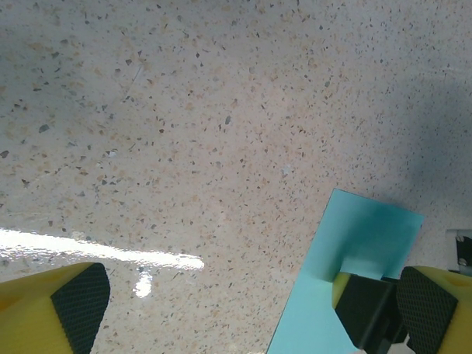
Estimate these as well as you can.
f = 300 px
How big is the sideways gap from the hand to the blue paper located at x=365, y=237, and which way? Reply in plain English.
About 11.7 cm right, I think.
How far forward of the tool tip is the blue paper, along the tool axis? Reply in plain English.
Roughly 18.0 cm ahead of the tips.
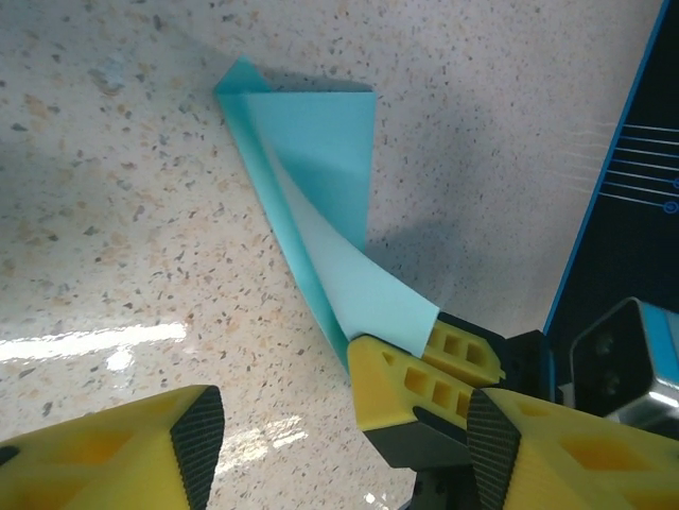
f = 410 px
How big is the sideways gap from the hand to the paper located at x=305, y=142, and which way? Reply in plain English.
About 1.6 cm left, I think.
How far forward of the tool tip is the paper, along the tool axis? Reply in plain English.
Roughly 9.4 cm ahead of the tips.
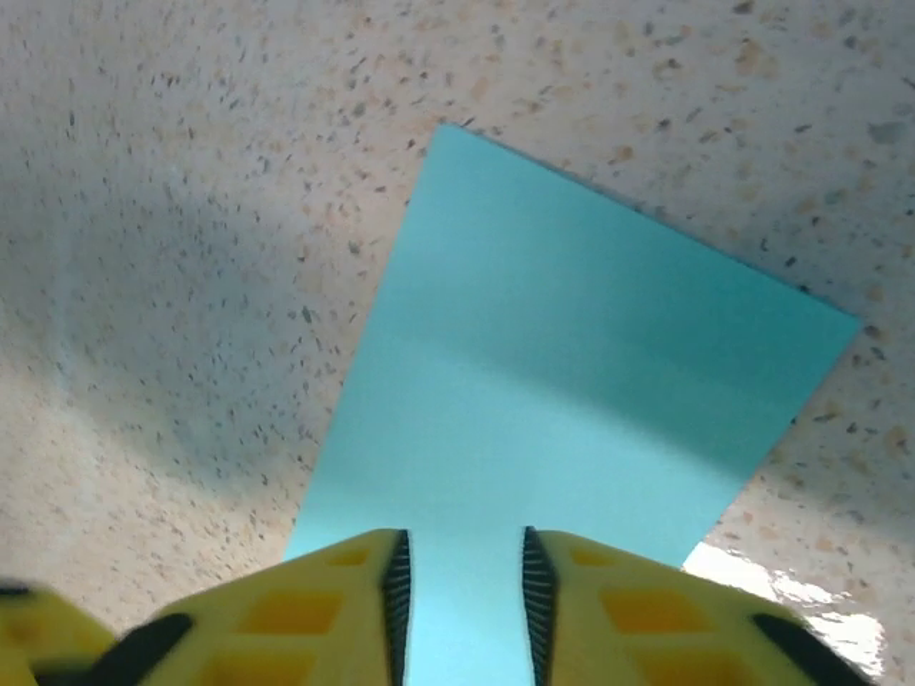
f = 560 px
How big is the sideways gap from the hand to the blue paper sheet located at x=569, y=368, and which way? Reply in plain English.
About 2.3 cm right, I think.
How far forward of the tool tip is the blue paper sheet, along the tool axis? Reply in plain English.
Roughly 4.2 cm ahead of the tips.
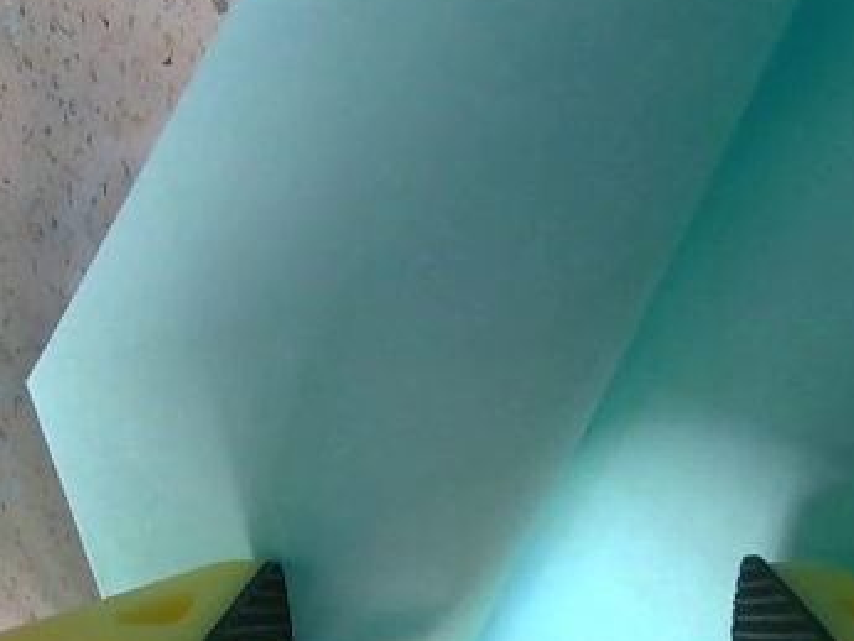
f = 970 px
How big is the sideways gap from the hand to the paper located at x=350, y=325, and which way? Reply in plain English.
About 1.6 cm left, I think.
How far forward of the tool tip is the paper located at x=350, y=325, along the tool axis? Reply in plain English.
Roughly 1.4 cm ahead of the tips.
